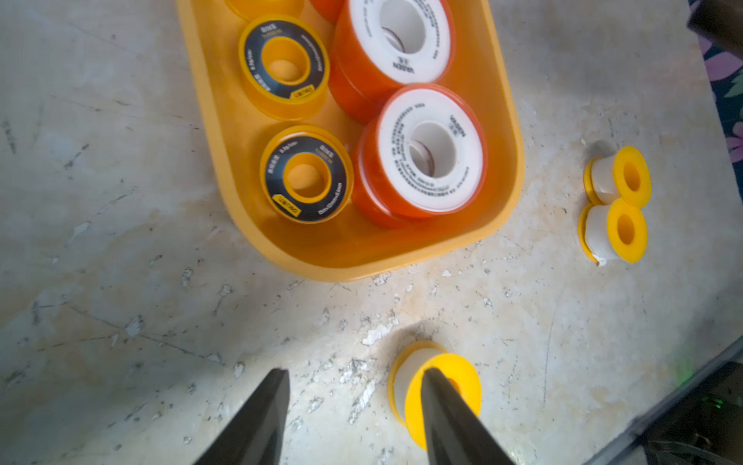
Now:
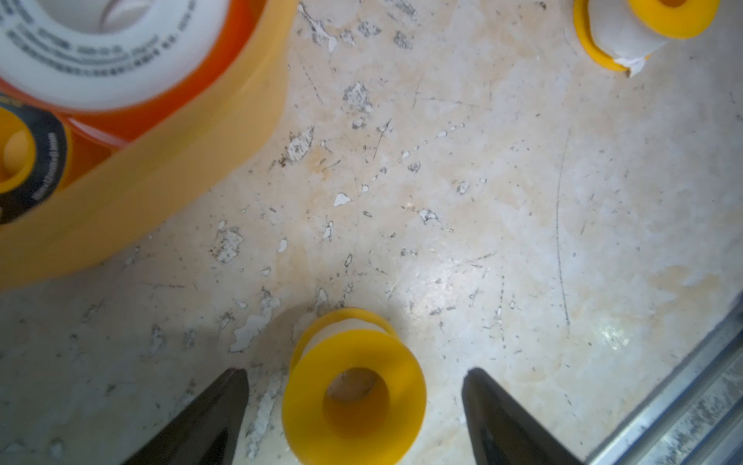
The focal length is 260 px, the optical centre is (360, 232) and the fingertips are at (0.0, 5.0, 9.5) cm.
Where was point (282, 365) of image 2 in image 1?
[387, 364]
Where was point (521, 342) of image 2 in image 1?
[517, 403]
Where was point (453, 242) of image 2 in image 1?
[496, 324]
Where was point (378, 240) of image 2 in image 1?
[459, 306]
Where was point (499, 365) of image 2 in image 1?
[503, 414]
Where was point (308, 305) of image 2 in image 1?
[412, 331]
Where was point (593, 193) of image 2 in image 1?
[570, 325]
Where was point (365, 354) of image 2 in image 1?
[458, 371]
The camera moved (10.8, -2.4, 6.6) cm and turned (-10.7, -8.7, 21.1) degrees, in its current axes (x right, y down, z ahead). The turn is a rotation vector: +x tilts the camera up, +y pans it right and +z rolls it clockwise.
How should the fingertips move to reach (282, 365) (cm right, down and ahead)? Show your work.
Match in image 1: (387, 364)
Lens distortion: small
Corrected for the turn = (387, 364) rotated by (10.7, 8.7, -21.1) degrees = (460, 288)
Shift in x = 460 − 282 = 178 px
Pixels from centre = 460 − 360 = 100 px
Depth = (focal length × move right − pixels from centre × move ahead) ÷ shift = (260 × 10.8 − 100 × 6.6) ÷ 178 = (2808 − 660) ÷ 178 = 2148 ÷ 178 = 12.1 cm
Right of the camera ≈ -3.6 cm
Down from the camera ≈ 5.8 cm
Offset = (right, down, depth) − fingertips = (-3.6, 5.8, 12.1) − (0.0, 5.0, 9.5) = (-3.6, 0.8, 2.6) cm
Is that point where the fingertips would close? no
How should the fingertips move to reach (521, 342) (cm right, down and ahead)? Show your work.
Match in image 1: (517, 403)
Lens distortion: small
Corrected for the turn = (517, 403) rotated by (10.7, 8.7, -21.1) degrees = (607, 283)
Shift in x = 607 − 521 = 86 px
Pixels from centre = 607 − 360 = 247 px
Depth = (focal length × move right − pixels from centre × move ahead) ÷ shift = (260 × 10.8 − 247 × 6.6) ÷ 86 = (2808 − 1630.2) ÷ 86 = 1177.8 ÷ 86 = 13.7 cm
Right of the camera ≈ 8.5 cm
Down from the camera ≈ 5.4 cm
Offset = (right, down, depth) − fingertips = (8.5, 5.4, 13.7) − (0.0, 5.0, 9.5) = (8.5, 0.4, 4.2) cm
Is that point where the fingertips would close? no
